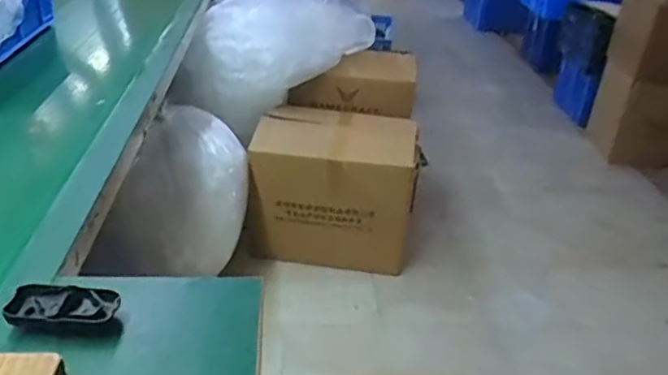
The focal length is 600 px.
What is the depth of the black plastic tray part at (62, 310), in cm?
64.3
